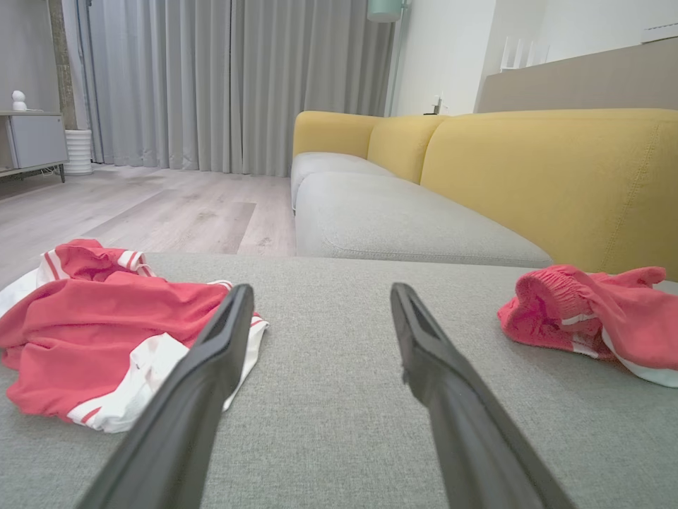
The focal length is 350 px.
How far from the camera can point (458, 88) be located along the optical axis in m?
2.111

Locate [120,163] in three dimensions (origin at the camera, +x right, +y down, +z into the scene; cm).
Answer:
(-227.8, -95.1, 348.7)

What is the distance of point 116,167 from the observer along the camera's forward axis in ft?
10.878

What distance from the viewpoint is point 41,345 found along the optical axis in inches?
8.87

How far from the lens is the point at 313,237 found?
2.794 ft

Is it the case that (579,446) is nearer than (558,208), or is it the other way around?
(579,446)

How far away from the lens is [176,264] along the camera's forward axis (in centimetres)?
45.3

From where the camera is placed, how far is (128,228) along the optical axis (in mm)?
1698

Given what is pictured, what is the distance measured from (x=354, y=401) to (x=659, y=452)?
0.736 ft

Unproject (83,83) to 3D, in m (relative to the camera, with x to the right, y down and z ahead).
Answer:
(-2.469, -1.666, 3.200)

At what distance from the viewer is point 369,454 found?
0.711 feet

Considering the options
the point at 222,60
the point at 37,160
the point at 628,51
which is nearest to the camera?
the point at 628,51

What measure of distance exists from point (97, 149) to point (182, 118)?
3.089 feet

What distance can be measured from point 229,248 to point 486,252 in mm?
1156

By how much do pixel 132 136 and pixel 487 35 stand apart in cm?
328.7

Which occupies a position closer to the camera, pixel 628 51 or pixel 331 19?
pixel 628 51

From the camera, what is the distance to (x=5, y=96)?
2244 mm

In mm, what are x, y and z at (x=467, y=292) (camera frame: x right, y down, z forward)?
(161, 48, 441)

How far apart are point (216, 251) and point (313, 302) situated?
4.157ft

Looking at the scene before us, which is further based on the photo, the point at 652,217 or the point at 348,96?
the point at 348,96

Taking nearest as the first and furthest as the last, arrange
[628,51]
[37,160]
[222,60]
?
[628,51], [37,160], [222,60]

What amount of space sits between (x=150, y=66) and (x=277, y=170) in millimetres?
1549

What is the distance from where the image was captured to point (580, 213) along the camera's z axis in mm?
814
